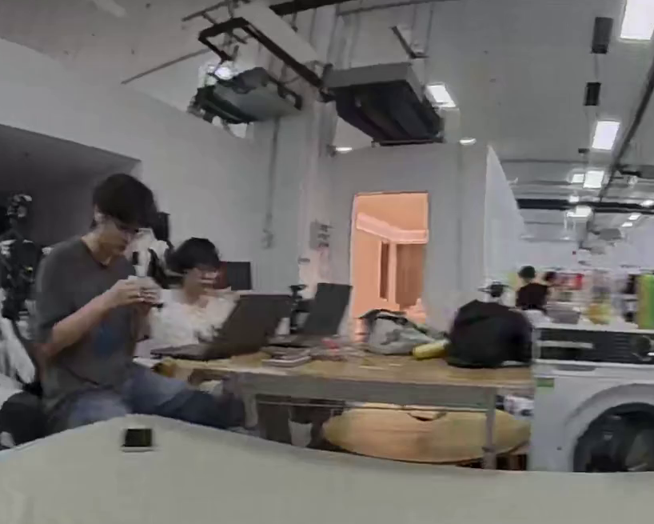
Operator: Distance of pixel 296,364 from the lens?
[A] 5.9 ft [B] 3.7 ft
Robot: B
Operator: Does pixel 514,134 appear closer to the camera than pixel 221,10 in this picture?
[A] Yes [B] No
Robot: B
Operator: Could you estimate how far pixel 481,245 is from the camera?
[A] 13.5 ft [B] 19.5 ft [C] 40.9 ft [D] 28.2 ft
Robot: B
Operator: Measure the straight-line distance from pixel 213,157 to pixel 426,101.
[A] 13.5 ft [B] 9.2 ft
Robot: B
